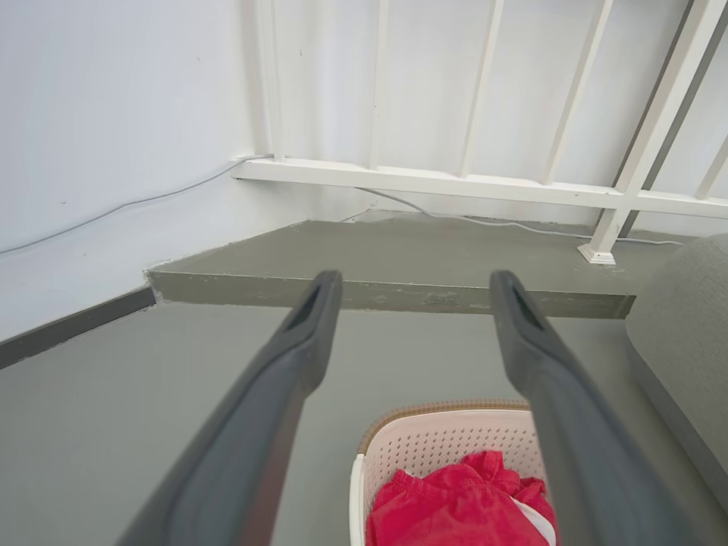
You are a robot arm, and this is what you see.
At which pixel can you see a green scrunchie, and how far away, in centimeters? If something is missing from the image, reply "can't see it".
can't see it

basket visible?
yes

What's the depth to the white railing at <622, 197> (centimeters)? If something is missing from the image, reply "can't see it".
Roughly 76 cm.

